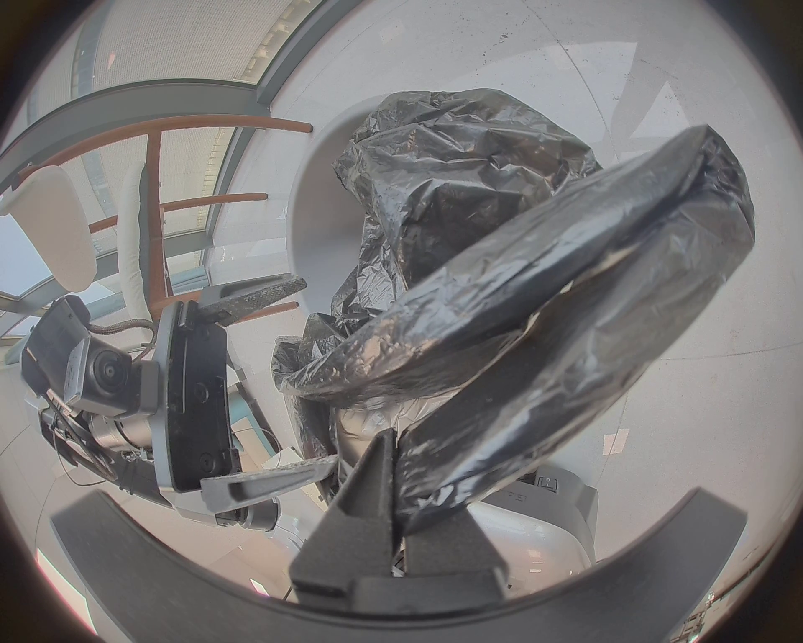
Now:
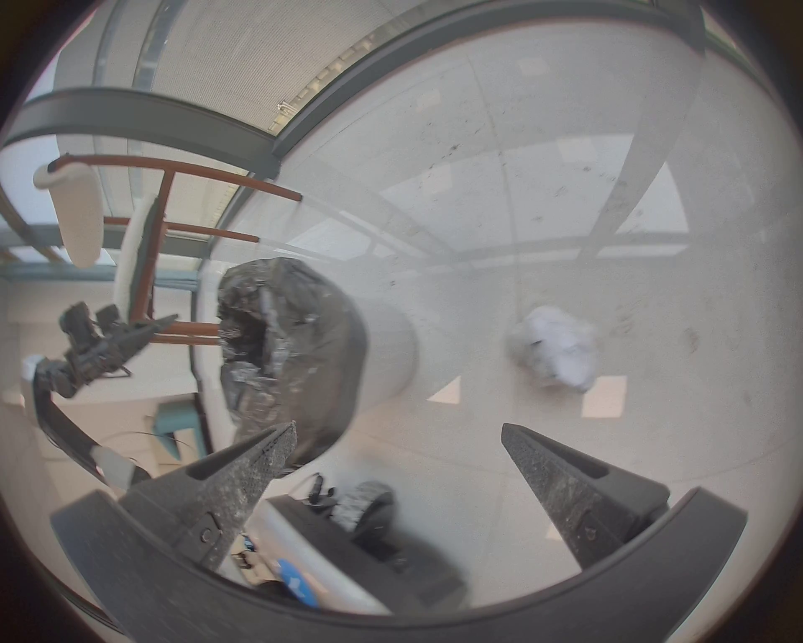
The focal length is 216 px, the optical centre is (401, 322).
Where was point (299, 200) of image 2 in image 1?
[310, 131]
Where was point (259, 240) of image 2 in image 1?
[267, 196]
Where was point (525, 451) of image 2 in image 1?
on the gripper
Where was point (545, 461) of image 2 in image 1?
on the gripper
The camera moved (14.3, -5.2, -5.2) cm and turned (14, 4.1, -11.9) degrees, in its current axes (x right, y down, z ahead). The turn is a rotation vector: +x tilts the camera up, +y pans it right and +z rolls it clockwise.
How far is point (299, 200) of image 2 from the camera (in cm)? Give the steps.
Same point in image 1: (310, 131)
Lens distortion: too large to triangulate
Depth by eye ~ 59.4 cm
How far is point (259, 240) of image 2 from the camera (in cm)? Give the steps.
Same point in image 1: (267, 196)
Lens distortion: too large to triangulate
Depth by eye ~ 79.0 cm
